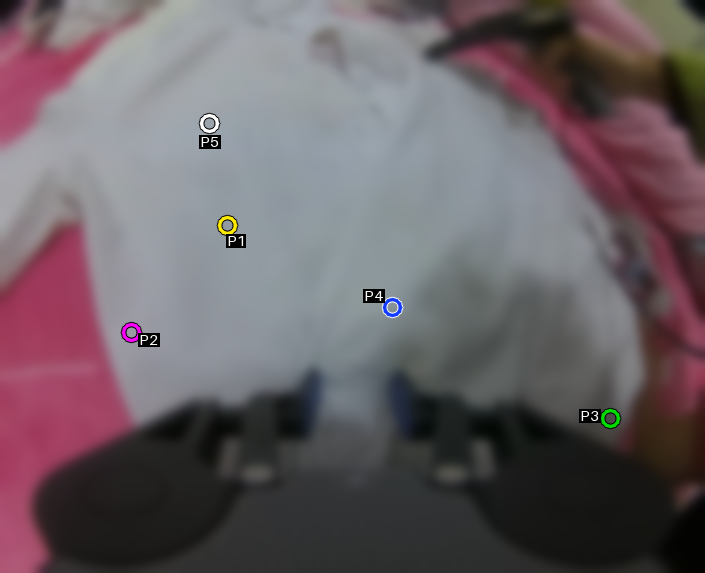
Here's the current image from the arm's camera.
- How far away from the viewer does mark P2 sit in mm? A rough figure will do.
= 136
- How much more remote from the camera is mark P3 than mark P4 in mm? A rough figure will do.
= 27
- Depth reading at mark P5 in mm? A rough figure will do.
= 197
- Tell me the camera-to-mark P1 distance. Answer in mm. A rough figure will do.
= 172
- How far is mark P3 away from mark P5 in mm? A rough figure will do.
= 396
